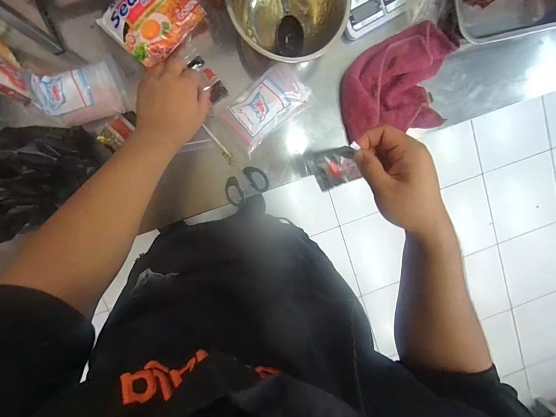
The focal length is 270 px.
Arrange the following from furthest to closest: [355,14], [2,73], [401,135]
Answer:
[355,14] → [2,73] → [401,135]

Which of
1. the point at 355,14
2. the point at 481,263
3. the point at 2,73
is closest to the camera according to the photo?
the point at 2,73

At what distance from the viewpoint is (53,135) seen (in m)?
0.38

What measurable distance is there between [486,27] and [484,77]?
0.09 meters

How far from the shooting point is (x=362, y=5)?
1.443 ft

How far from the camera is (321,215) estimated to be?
4.625 ft

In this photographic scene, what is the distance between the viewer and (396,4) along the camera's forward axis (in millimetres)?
445

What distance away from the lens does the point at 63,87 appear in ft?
1.31

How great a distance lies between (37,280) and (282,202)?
1181mm

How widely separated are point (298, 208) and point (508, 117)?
1.26m

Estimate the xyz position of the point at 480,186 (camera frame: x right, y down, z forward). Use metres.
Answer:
(1.134, -0.124, 1.536)

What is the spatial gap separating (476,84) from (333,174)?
383 mm

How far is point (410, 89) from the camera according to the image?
46.9cm

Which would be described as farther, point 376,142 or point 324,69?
point 324,69

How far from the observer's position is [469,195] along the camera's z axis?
1.66m

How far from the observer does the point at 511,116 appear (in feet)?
4.90

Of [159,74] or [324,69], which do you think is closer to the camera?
[159,74]

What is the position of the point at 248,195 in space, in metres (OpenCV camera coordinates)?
(-0.050, -0.023, 0.473)

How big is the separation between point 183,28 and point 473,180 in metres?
1.73

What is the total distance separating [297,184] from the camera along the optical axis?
1.38 m

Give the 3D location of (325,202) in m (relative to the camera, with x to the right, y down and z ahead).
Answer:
(0.243, -0.030, 1.391)

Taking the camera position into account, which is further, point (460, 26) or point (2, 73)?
point (460, 26)

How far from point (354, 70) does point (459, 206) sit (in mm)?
1710
